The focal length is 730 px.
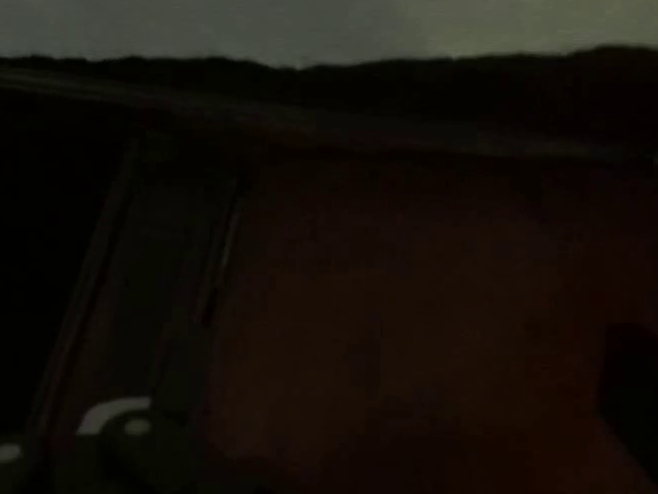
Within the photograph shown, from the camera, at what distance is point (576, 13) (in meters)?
0.218

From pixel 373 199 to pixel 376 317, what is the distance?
0.047 meters

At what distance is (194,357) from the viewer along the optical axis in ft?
0.457

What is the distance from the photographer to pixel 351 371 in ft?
0.775

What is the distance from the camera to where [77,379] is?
23.3cm

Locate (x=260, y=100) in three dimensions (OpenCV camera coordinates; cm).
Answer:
(-2.5, -5.4, 27.0)

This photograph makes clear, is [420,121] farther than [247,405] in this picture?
Yes

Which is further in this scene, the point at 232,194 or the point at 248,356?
the point at 232,194

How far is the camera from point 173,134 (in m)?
0.279

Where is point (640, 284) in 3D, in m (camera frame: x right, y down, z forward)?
(0.103, 0.012, 0.253)

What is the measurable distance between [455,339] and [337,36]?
0.105 m

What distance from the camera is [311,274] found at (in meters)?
0.254

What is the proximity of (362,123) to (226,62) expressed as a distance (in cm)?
5.4

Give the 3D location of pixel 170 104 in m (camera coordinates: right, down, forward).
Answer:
(-0.059, -0.053, 0.269)

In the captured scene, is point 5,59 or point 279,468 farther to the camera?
point 5,59

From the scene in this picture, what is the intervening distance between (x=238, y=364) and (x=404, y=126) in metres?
0.105

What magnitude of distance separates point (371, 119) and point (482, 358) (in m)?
0.094

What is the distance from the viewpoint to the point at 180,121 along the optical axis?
0.272m

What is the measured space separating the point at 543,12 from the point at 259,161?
0.112 metres

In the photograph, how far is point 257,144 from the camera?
278 millimetres

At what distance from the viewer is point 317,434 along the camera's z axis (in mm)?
226
